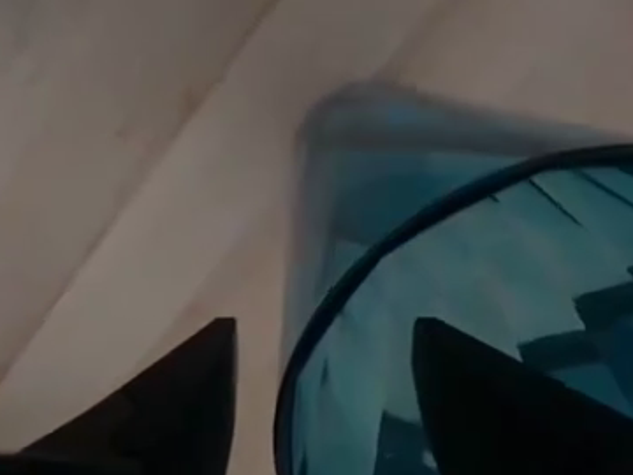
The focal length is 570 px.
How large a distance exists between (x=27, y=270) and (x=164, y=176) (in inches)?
2.90

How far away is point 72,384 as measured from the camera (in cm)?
26.3

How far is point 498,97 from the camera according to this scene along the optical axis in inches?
9.23

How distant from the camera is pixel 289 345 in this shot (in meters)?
0.269

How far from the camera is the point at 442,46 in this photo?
8.78 inches

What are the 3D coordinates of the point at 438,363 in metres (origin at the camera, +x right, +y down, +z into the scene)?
(0.019, 0.020, 0.090)

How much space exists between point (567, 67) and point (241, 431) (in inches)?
8.78

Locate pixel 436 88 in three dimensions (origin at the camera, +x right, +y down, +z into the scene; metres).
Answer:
(0.047, -0.059, 0.230)

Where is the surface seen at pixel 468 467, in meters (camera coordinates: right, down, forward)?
(0.022, 0.033, 0.082)

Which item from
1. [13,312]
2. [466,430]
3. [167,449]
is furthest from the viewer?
[13,312]

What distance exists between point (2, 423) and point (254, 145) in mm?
185

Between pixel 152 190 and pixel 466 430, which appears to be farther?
pixel 152 190

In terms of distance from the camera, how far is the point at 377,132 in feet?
0.752

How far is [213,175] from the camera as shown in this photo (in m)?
0.232

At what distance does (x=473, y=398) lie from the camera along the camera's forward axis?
3.12 inches

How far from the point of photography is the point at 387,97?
0.228m

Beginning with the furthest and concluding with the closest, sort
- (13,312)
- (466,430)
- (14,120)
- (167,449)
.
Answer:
(13,312), (14,120), (466,430), (167,449)

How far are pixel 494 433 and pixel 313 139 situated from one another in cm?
17.1

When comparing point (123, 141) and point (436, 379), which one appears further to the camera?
point (123, 141)

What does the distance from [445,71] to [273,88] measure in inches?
2.67

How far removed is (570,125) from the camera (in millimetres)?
244

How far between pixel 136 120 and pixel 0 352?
12.8 centimetres

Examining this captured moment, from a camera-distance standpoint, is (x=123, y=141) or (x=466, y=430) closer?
(x=466, y=430)
